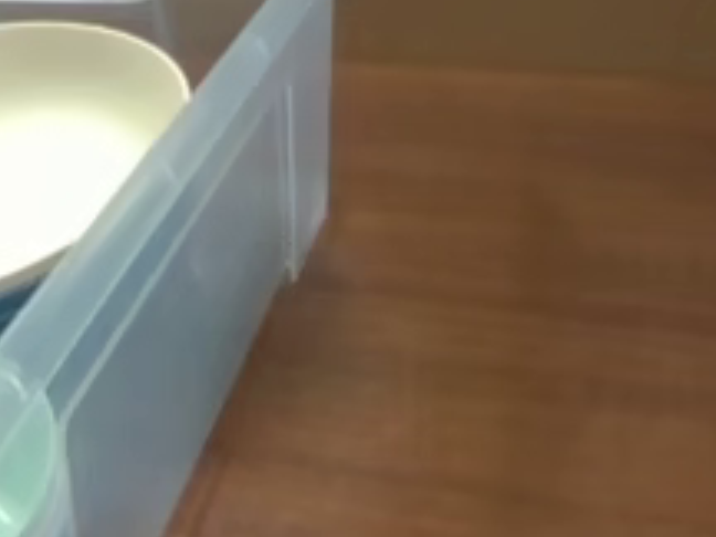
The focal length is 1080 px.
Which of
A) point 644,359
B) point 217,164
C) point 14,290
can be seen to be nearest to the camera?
point 217,164

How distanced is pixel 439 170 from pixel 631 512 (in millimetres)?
220

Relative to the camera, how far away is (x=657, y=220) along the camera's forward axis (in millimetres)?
468

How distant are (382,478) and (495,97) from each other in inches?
11.17

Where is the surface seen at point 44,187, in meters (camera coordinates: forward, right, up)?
(0.443, -0.129, 0.034)

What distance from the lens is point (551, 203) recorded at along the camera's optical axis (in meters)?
0.483

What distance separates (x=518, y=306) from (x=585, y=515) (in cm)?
10.6

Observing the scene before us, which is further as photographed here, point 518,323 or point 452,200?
point 452,200

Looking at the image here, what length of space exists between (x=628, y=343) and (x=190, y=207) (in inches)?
7.22

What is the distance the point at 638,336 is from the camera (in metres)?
0.401

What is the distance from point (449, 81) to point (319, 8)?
0.706 ft

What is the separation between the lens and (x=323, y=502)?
0.342 m

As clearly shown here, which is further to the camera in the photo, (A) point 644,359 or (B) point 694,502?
(A) point 644,359

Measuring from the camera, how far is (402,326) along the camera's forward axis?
1.358 ft

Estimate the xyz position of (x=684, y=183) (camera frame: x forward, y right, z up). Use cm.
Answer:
(49.1, 15.0, 3.9)

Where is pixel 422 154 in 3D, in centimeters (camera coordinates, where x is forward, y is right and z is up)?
(52.8, 3.2, 5.7)

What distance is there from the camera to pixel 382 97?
58.1cm

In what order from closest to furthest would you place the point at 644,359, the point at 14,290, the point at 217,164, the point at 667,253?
the point at 217,164 → the point at 14,290 → the point at 644,359 → the point at 667,253

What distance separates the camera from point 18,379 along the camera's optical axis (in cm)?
19.8

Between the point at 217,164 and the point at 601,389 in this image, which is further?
the point at 601,389

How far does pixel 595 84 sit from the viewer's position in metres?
0.584

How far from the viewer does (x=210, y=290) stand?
332 millimetres

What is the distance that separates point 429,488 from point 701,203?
0.209 m
